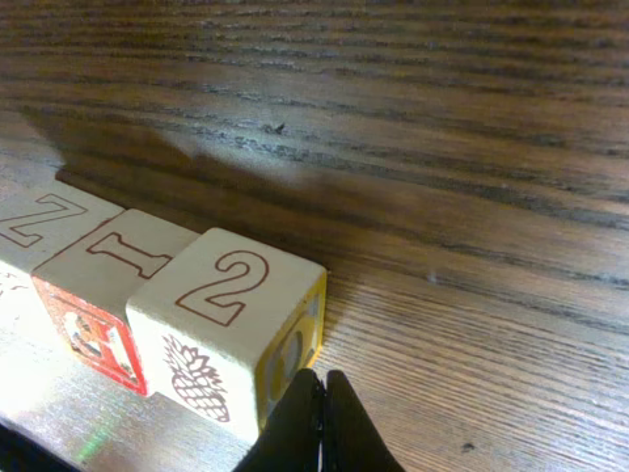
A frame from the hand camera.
What is the true 3D distance from the spot at pixel 11,74 to the spot at pixel 135,349?
A. 2 inches
B. 1 inch
C. 3 inches
Answer: C
How far is the spot at pixel 77,426 from where the picture was taken?
A. 11 inches
B. 19 inches
Answer: A
What's the distance between the spot at pixel 527,363 and the spot at pixel 77,426?
A. 7 inches
B. 12 inches
C. 3 inches
D. 5 inches
Answer: B
Depth to the spot at pixel 11,74, please.
A. 2 inches
B. 8 inches
C. 4 inches
D. 1 inch
Answer: C
What depth would a depth sensor at the camera report for the spot at pixel 346,235?
A. 3 inches
B. 2 inches
Answer: A
What's the depth of the spot at pixel 135,349 in this frame?
A. 2 inches
B. 4 inches
Answer: B
